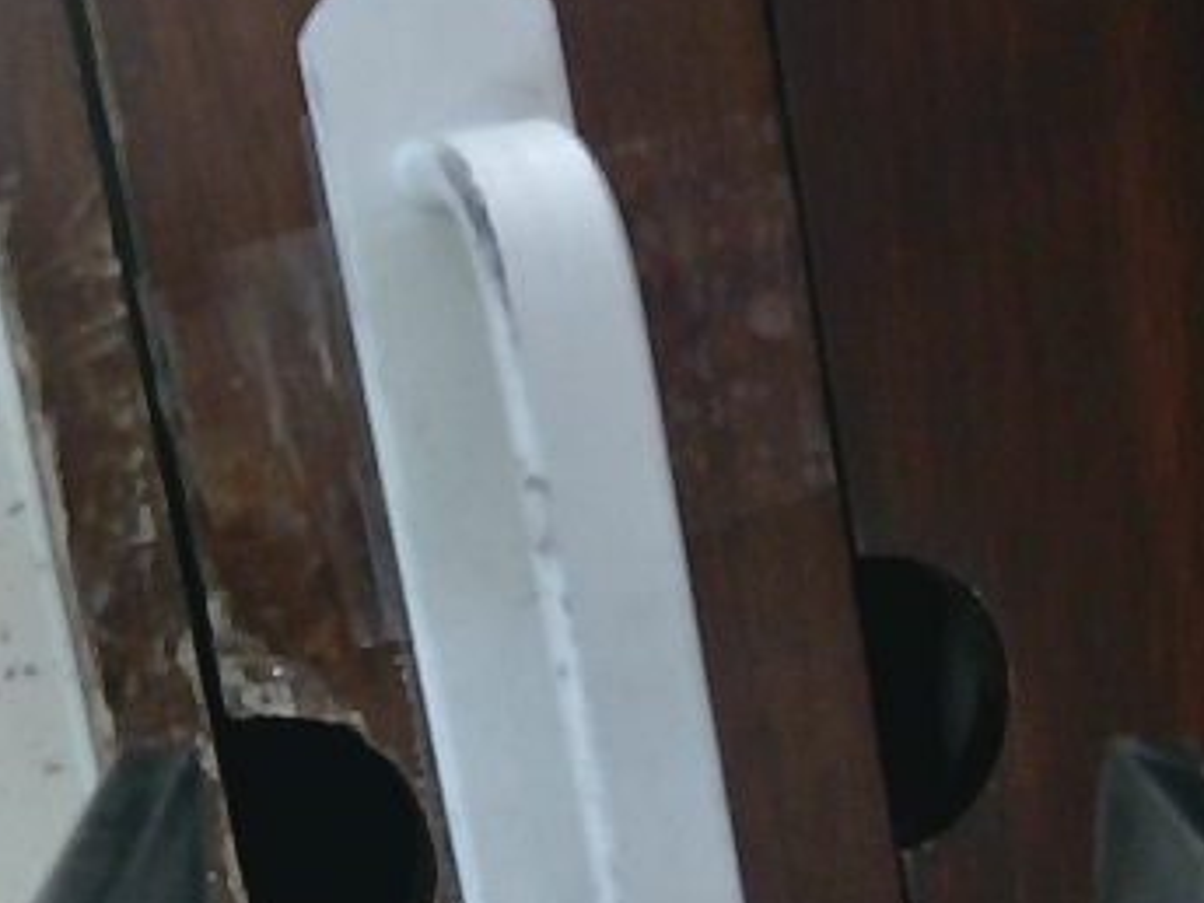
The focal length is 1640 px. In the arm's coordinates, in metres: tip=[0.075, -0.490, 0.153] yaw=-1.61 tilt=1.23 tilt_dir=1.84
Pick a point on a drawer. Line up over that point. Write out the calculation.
Drawer: at (1027, 159)
Spot straight below the gripper: (647, 760)
Gap right in the image ≈ -0.053 m (measured in the arm's xy plane; from this camera angle, the point appears right of the landing spot)
Gap up in the image ≈ 0.032 m
Image right, in the arm's axes = (cos(yaw), sin(yaw)) = (cos(-1.61), sin(-1.61)) = (-0.039, -0.999)
Image up, in the arm's axes = (-sin(yaw), cos(yaw)) = (0.999, -0.039)
Move = gap right * image right + gap up * image up = -0.053 * (-0.039, -0.999) + 0.032 * (0.999, -0.039) = (0.034, 0.052) m
Goal = tip + move = (0.075, -0.490) + (0.034, 0.052) = (0.109, -0.438) m
Length of the move = sqrt(0.034^2 + 0.052^2) = 0.062 m
Lined up already (within 0.02 m)? 0.062 >= 0.02, so no
